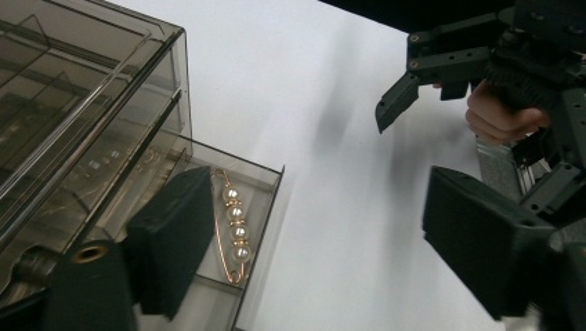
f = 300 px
Tell which is farther away: pixel (x=231, y=272) or pixel (x=206, y=76).

pixel (x=206, y=76)

Tell which is farther away: pixel (x=413, y=53) or pixel (x=32, y=207).

pixel (x=413, y=53)

Tell which is farther away: pixel (x=554, y=178) or pixel (x=192, y=233).

pixel (x=554, y=178)

What's the distance to pixel (x=60, y=166) from the camera position? (in meters) Leave out the unit.

0.090

